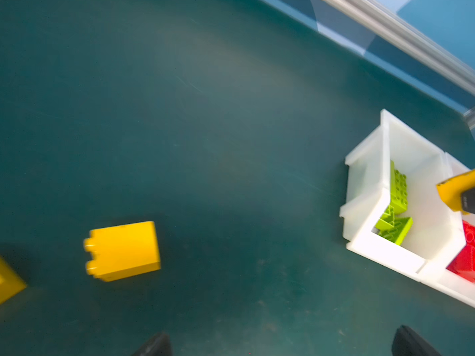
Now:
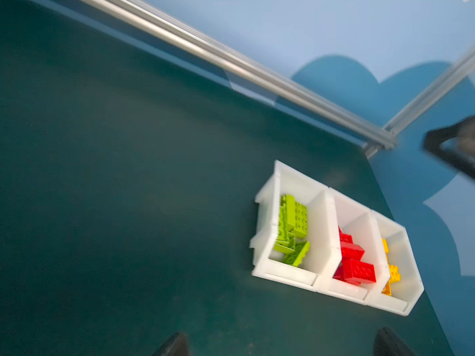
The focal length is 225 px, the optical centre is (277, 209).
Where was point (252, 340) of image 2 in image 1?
[342, 326]
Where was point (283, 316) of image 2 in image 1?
[376, 304]
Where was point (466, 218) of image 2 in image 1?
out of view
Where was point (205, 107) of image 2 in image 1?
[289, 49]
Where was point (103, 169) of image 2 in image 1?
[186, 105]
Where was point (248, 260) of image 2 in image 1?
[337, 230]
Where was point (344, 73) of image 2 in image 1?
[469, 5]
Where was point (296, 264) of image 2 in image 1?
[399, 244]
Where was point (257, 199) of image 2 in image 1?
[348, 160]
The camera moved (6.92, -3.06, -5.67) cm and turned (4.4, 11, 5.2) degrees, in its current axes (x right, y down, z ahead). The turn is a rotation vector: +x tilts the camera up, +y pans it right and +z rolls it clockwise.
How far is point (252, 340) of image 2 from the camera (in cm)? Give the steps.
In image 1: (342, 326)
Lens distortion: small, but non-square pixels can throw off triangulation
Depth ≈ 30.6 cm
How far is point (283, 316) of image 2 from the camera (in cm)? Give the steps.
In image 1: (376, 304)
Lens distortion: small, but non-square pixels can throw off triangulation
Depth ≈ 34.5 cm
